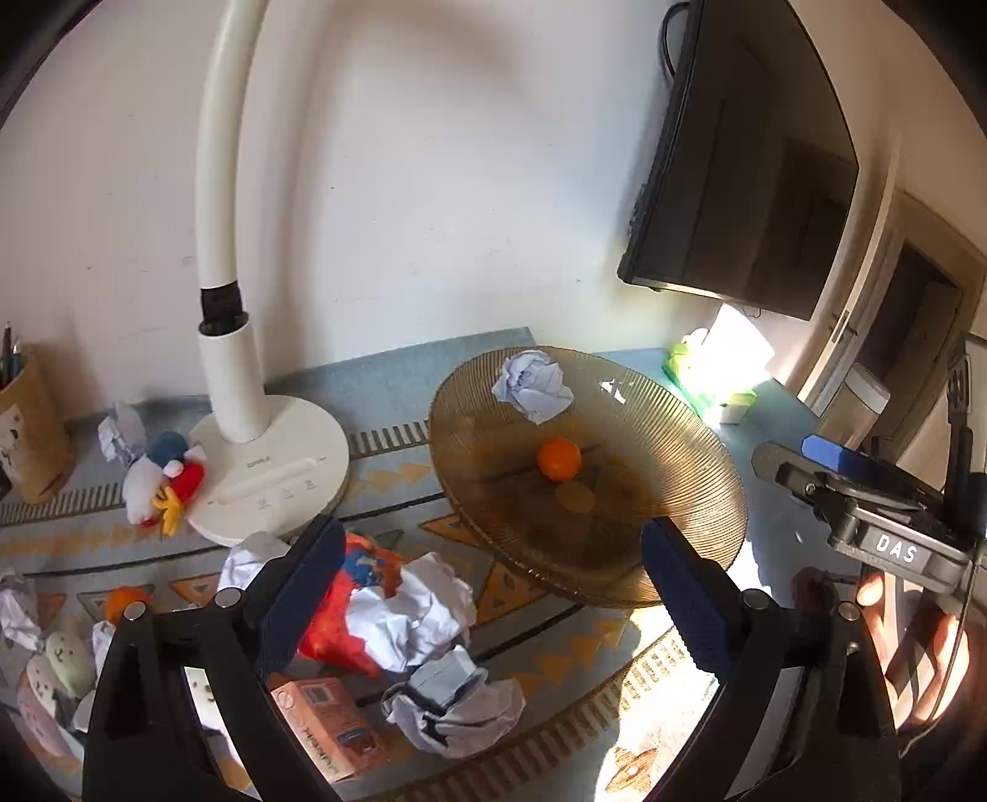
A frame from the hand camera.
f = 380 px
[INFO] the orange at (560,461)_width (cm): 4.0
[INFO] d(the dark monitor at (741,207), the orange at (560,461)) (cm): 40.3
